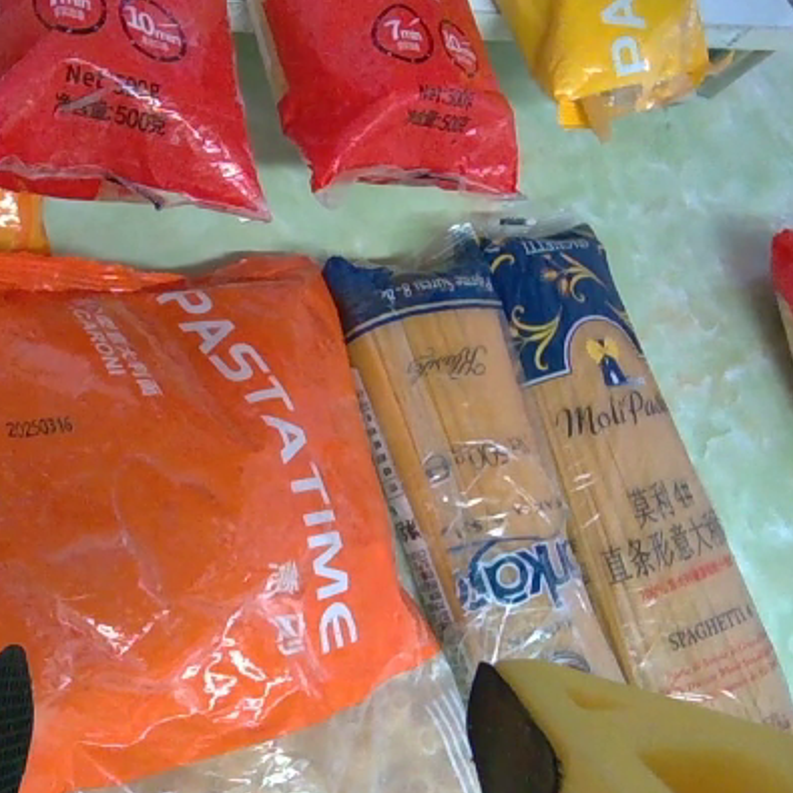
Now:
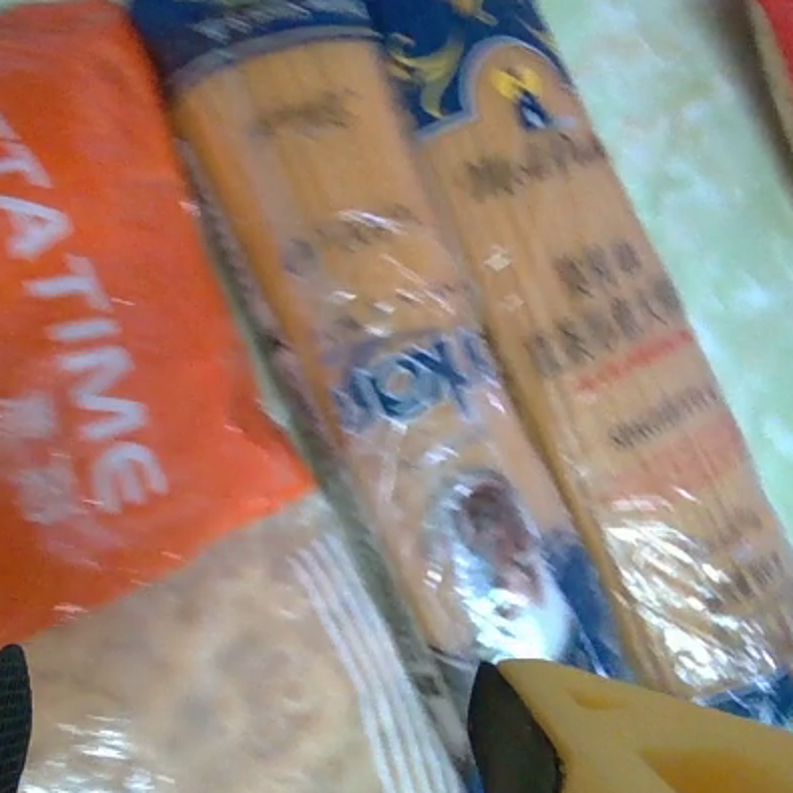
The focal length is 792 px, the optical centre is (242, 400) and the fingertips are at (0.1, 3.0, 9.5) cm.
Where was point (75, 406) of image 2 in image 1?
[311, 572]
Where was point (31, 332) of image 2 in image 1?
[288, 516]
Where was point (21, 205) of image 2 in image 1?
[280, 424]
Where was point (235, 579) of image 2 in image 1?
[393, 717]
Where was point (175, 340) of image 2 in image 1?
[365, 528]
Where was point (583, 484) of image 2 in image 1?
[644, 675]
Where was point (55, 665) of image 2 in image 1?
[285, 764]
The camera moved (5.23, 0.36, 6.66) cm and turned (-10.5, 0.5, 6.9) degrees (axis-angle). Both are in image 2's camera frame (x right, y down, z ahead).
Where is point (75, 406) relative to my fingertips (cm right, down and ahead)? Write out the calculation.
Same point in image 1: (311, 572)
Lens distortion: small
Corrected for the turn = (311, 572) rotated by (10.5, -0.5, -6.9) degrees = (314, 416)
Shift in x = 314 - 75 = 239 px
Pixels from centre = 314 - 242 = 72 px
Depth = (focal length × move right - pixels from centre × move ahead) / shift = (792 × 5.23 - 72 × 6.66) / 239 = (4142.16 - 479.52) / 239 = 3662.64 / 239 = 15.3 cm
Right of the camera = (x - centre x) × depth / focal length = (75 - 242) × 15.3 / 792 = -3.2 cm
Down from the camera = (y - centre y) × depth / focal length = (406 - 400) × 15.3 / 792 = 0.1 cm
Offset = (right, down, depth) - fingertips = (-3.2, 0.1, 15.3) - (0.1, 3.0, 9.5) = (-3.3, -2.9, 5.8) cm
Between the fingers? no
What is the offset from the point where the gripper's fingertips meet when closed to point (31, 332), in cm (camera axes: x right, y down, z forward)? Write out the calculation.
Same point in image 1: (288, 516)
Lens distortion: small
Corrected for the turn = (288, 516) rotated by (10.5, -0.5, -6.9) degrees = (285, 364)
Shift in x = 285 - 31 = 254 px
Pixels from centre = 285 - 242 = 43 px
Depth = (focal length × move right - pixels from centre × move ahead) / shift = (792 × 5.23 - 43 × 6.66) / 254 = (4142.16 - 286.38) / 254 = 3855.78 / 254 = 15.2 cm
Right of the camera = (x - centre x) × depth / focal length = (31 - 242) × 15.2 / 792 = -4.0 cm
Down from the camera = (y - centre y) × depth / focal length = (332 - 400) × 15.2 / 792 = -1.3 cm
Offset = (right, down, depth) - fingertips = (-4.0, -1.3, 15.2) - (0.1, 3.0, 9.5) = (-4.1, -4.3, 5.7) cm
Between the fingers? no
